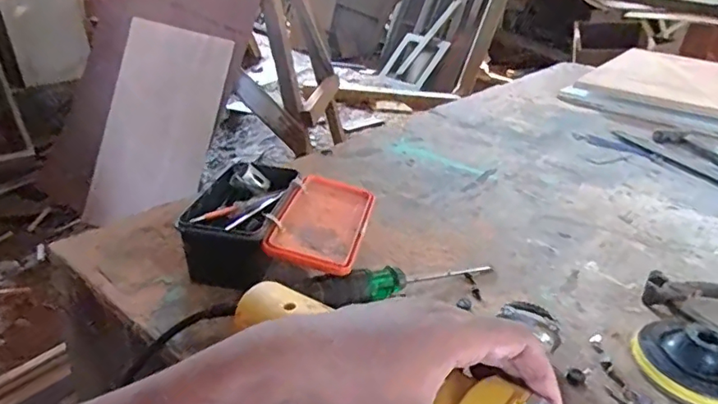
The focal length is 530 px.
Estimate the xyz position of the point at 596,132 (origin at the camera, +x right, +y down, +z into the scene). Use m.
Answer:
(0.429, -0.125, 0.959)

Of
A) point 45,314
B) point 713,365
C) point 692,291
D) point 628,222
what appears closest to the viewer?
point 713,365

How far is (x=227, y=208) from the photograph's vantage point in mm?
503

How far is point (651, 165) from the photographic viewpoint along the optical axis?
83.4 centimetres

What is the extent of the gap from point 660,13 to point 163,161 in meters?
2.293

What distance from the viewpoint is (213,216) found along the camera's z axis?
48.4cm

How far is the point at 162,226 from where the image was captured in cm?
57.7

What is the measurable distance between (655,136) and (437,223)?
0.566 m

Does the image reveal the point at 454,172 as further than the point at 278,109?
No

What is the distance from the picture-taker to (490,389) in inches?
11.99

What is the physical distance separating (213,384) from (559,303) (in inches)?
13.73

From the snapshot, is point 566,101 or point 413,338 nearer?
point 413,338

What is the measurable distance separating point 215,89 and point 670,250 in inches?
60.32

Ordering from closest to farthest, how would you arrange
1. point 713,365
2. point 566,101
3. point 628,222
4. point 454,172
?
point 713,365 → point 628,222 → point 454,172 → point 566,101

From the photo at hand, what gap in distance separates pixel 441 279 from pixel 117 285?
0.965 ft

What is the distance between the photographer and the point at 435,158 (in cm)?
81.0

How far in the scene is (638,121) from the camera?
1048 mm

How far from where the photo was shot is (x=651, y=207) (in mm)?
700

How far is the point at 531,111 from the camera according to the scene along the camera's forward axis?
1070 mm

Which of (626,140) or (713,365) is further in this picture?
(626,140)

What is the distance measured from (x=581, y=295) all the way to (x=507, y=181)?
0.850ft

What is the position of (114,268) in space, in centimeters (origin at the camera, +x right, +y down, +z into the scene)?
(-23.0, 6.3, 50.0)

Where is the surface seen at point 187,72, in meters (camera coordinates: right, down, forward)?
(-0.562, -0.425, 1.742)
